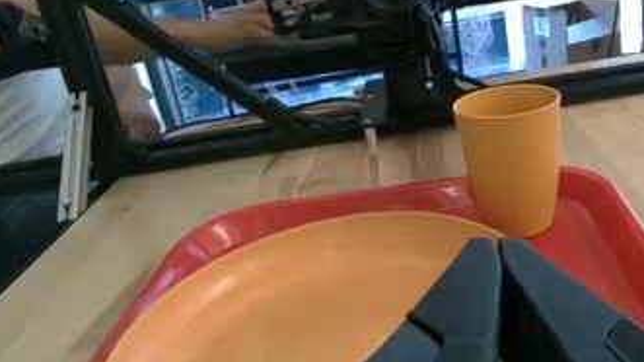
camera depth of point <18, 203>: 79 cm.
the cup @ <510, 154> z distance from camera: 45 cm.
depth at point <584, 133>: 64 cm.
point <465, 359> distance from lens: 6 cm.
